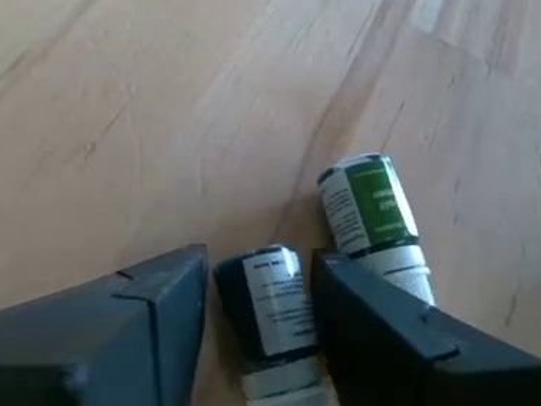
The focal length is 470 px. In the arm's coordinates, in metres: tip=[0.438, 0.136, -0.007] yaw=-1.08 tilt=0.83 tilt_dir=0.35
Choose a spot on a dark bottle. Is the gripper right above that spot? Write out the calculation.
Dark bottle: at (271, 303)
Spot straight below the gripper: (265, 263)
Gap right in the image ≈ -0.003 m
Gap up in the image ≈ -0.012 m
Image right, in the arm's axes = (cos(yaw), sin(yaw)) = (cos(-1.08), sin(-1.08)) = (0.471, -0.882)
Image up, in the arm's axes = (-sin(yaw), cos(yaw)) = (0.882, 0.471)
Move = gap right · image right + gap up · image up = -0.003 · (0.471, -0.882) + (-0.012) · (0.882, 0.471) = (-0.012, -0.003) m
Goal = tip + move = (0.438, 0.136) + (-0.012, -0.003) = (0.426, 0.133) m
Length of the move = √((-0.012)² + (-0.003)²) = 0.012 m
Lined up (within 0.02 m)? 0.012 < 0.02, so yes
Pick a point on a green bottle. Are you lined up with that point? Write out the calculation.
Green bottle: at (378, 214)
Spot straight below the gripper: (265, 263)
Gap right in the image ≈ 0.021 m
Gap up in the image ≈ 0.007 m
Image right, in the arm's axes = (cos(yaw), sin(yaw)) = (cos(-1.08), sin(-1.08)) = (0.471, -0.882)
Image up, in the arm's axes = (-sin(yaw), cos(yaw)) = (0.882, 0.471)
Move = gap right · image right + gap up · image up = 0.021 · (0.471, -0.882) + 0.007 · (0.882, 0.471) = (0.016, -0.015) m
Goal = tip + move = (0.438, 0.136) + (0.016, -0.015) = (0.454, 0.121) m
Length of the move = √(0.016² + (-0.015)²) = 0.022 m
Lined up (within 0.02 m)? 0.022 ≥ 0.02, so no
